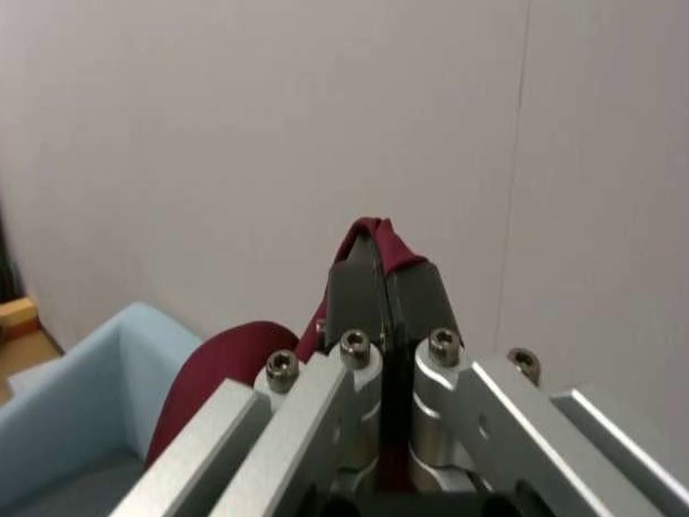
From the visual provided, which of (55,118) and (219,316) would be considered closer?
(219,316)

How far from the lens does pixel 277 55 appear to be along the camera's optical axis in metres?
0.766

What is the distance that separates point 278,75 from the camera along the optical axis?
77.4cm

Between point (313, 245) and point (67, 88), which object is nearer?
point (313, 245)

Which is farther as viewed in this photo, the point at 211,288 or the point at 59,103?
the point at 59,103

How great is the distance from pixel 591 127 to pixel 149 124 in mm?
1178

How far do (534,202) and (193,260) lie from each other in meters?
0.957

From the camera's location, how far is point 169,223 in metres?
1.176

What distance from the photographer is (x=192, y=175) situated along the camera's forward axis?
1.045 meters

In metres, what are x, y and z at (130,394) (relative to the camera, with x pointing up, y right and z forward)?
(-0.357, -0.751, 1.255)

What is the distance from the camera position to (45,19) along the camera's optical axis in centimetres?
154.5

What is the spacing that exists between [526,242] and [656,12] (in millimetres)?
240

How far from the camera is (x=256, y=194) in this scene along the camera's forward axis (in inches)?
34.84

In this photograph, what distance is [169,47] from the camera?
100.7 cm

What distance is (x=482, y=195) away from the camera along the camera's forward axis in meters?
0.557

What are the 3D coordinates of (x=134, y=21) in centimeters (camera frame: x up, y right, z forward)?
(54.5, -64.5, 109.7)

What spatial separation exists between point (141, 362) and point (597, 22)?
132.2 centimetres

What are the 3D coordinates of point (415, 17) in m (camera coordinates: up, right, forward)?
(0.287, 0.113, 0.574)

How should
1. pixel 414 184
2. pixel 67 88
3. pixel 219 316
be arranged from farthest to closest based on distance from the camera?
pixel 67 88 → pixel 219 316 → pixel 414 184

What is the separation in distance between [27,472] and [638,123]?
1.593 metres

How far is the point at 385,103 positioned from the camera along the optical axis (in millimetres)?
632

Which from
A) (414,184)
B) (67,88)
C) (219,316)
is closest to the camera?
(414,184)

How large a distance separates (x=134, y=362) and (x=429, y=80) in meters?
1.172
